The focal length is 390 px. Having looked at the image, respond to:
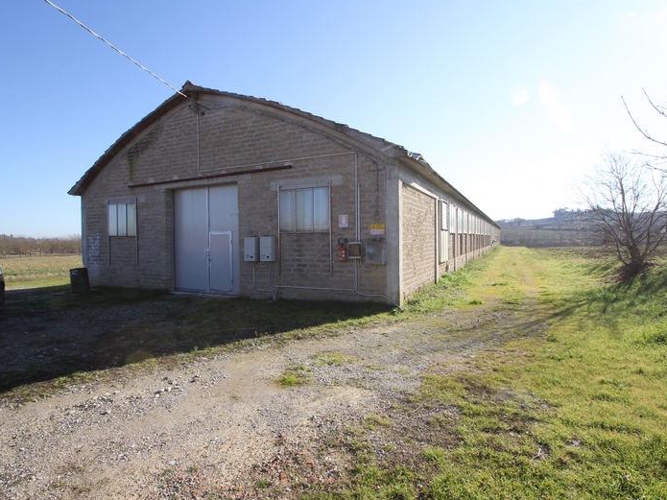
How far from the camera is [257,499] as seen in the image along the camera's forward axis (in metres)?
2.63

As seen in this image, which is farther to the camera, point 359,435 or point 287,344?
point 287,344

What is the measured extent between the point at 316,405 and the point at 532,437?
6.61 ft

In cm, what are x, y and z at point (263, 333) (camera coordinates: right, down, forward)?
(-132, 156, 735)

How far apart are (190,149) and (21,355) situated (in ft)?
24.6

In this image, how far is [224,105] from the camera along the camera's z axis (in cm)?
1121

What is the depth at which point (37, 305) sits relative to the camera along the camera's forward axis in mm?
10647

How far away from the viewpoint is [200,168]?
38.2 feet

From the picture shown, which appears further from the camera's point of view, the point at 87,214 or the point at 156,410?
the point at 87,214

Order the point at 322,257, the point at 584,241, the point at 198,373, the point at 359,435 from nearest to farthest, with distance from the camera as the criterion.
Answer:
the point at 359,435
the point at 198,373
the point at 322,257
the point at 584,241

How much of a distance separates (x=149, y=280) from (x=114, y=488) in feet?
35.8

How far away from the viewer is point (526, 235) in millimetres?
75008

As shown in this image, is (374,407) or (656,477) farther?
(374,407)

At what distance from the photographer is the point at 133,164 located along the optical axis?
42.6 ft

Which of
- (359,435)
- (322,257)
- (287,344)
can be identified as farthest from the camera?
(322,257)

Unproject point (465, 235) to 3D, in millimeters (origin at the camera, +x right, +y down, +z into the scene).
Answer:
(7709, -844, 23070)

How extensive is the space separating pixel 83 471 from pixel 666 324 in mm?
8020

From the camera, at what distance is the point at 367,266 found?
9.35 metres

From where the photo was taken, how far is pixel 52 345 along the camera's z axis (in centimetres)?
662

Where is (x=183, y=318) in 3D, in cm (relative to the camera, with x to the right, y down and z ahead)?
(-342, 156, 892)

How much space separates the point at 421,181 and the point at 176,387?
944 cm

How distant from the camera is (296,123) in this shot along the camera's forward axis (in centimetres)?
1011

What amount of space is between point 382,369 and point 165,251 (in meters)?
9.35
